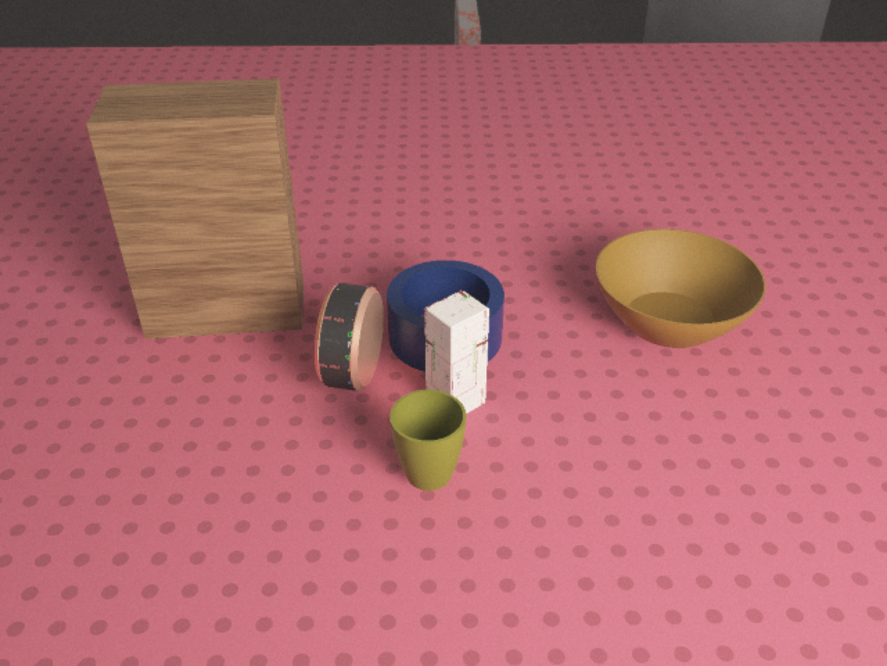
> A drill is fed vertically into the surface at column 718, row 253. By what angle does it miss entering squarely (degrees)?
67
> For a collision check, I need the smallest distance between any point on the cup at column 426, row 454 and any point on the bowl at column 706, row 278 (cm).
18.6
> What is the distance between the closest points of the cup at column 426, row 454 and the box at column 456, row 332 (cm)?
2.8
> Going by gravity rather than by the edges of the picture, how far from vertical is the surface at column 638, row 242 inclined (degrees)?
21
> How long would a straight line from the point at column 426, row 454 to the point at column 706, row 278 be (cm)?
35.9
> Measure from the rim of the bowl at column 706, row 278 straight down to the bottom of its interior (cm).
5.0
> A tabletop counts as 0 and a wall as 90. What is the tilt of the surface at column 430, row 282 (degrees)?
90
